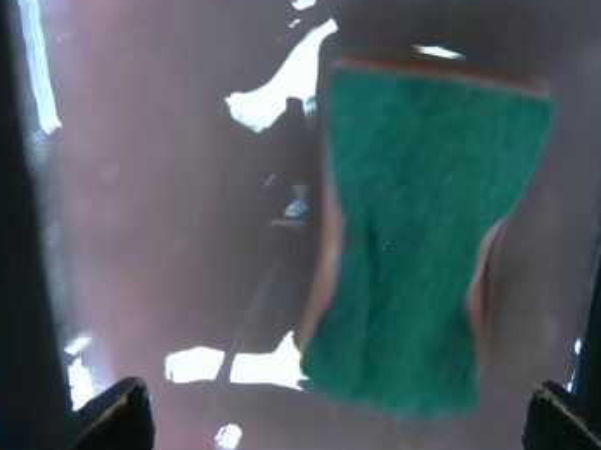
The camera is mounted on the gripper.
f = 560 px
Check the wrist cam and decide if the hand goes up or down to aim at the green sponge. up
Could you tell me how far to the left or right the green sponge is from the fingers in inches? 0.9 inches to the right
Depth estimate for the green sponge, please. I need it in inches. 5.0 inches
